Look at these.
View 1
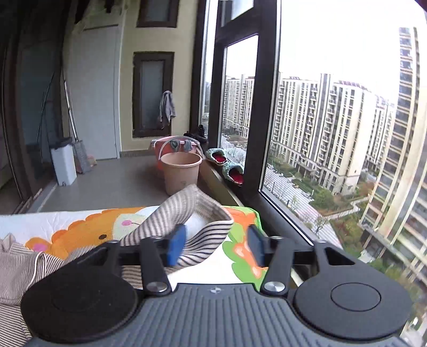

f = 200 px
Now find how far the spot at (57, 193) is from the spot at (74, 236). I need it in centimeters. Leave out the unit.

151.9

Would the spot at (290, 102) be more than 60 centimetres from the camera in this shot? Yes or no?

Yes

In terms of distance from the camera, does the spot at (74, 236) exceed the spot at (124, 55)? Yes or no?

No

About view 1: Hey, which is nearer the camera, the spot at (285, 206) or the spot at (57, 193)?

spot at (285, 206)

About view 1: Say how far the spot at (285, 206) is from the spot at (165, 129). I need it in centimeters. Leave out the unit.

170.0

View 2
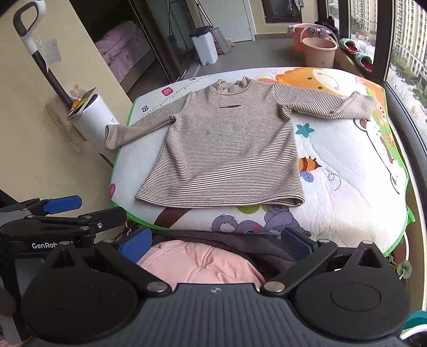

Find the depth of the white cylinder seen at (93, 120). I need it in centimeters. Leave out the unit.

53.1

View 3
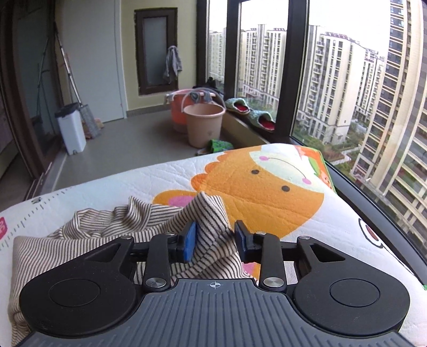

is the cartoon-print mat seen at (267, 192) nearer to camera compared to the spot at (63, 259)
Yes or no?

No

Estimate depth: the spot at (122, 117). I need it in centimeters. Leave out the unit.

196.7

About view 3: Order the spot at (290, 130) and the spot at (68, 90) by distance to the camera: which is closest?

spot at (290, 130)

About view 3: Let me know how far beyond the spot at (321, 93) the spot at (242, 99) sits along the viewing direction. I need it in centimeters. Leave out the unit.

57.6

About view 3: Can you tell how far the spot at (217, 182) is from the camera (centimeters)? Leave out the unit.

30.1

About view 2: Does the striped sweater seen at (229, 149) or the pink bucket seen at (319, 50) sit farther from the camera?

pink bucket

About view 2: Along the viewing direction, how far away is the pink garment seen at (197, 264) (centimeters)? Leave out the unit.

32.6

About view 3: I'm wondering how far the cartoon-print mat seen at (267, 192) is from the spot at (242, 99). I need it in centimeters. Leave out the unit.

127.4

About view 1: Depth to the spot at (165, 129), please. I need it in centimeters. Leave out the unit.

214.2

